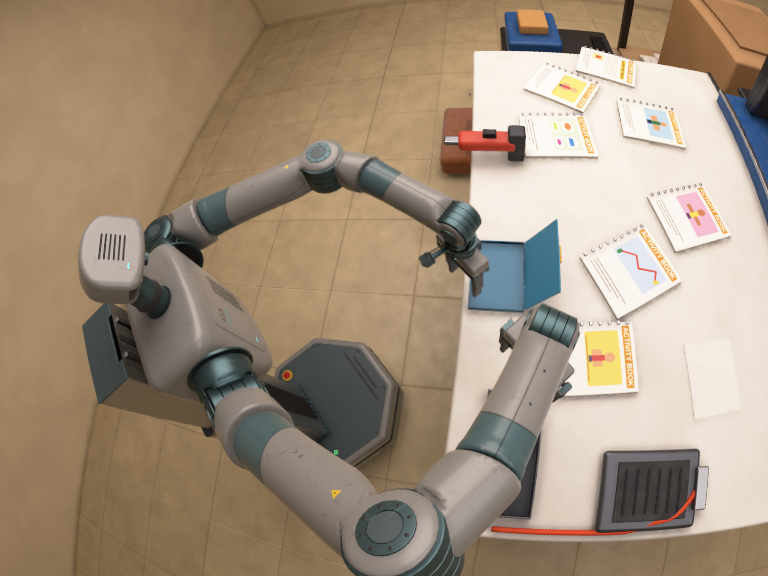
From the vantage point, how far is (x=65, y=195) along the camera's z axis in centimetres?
189.2

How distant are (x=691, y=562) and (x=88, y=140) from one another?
415.1 centimetres

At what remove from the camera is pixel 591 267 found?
1.05 metres

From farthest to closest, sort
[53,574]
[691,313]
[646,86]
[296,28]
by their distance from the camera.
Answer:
[296,28] → [53,574] → [646,86] → [691,313]

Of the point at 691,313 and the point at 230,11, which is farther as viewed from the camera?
the point at 230,11

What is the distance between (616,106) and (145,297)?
168.6cm

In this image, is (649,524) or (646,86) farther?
(646,86)

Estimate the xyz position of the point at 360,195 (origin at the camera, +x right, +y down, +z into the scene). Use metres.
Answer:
(-0.140, -0.551, 2.311)

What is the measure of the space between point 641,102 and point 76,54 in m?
3.19

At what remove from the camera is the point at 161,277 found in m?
0.70

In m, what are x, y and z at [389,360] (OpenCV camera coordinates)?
(0.026, 0.346, 1.864)

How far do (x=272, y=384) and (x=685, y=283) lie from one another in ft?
4.64

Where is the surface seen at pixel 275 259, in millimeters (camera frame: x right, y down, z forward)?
(-639, -168, 2266)

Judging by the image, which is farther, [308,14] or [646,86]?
[308,14]

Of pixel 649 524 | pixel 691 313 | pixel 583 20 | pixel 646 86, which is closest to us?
pixel 649 524

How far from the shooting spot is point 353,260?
2.14 meters

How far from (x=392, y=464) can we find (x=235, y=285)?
54.04 inches

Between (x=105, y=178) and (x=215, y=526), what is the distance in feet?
7.62

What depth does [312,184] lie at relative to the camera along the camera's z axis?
0.86 m

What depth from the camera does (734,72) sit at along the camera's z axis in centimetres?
118.2

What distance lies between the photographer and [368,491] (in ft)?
1.20

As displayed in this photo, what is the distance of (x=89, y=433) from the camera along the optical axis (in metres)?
2.09

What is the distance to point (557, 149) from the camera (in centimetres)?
124.0
